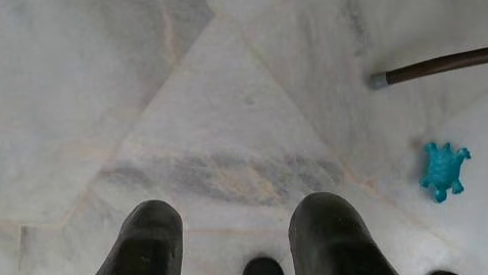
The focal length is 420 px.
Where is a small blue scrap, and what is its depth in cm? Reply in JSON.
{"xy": [443, 170], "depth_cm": 61.1}
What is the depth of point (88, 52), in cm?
65.7
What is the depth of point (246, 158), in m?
0.639
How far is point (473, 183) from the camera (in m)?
0.623
